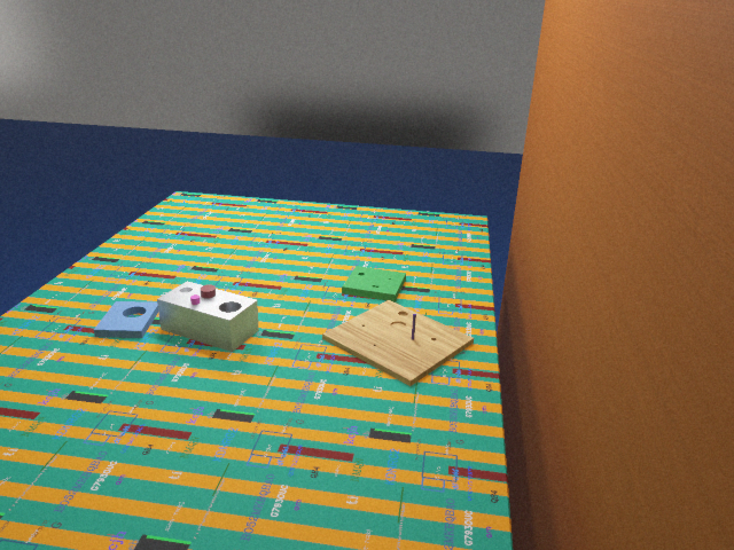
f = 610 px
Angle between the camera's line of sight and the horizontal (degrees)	26 degrees
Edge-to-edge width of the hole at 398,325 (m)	0.026 m
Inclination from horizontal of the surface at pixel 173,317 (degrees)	90 degrees
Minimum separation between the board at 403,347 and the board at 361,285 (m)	0.014 m
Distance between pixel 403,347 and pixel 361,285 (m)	0.202 m
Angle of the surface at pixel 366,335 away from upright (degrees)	90 degrees
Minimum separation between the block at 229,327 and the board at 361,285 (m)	0.183 m
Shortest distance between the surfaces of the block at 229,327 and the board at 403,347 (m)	0.104 m
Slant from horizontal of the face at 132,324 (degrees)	1 degree
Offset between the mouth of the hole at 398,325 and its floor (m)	0.004 m
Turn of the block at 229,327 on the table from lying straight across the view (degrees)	25 degrees
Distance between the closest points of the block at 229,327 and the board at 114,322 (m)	0.020 m
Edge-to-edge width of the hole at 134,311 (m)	0.036 m
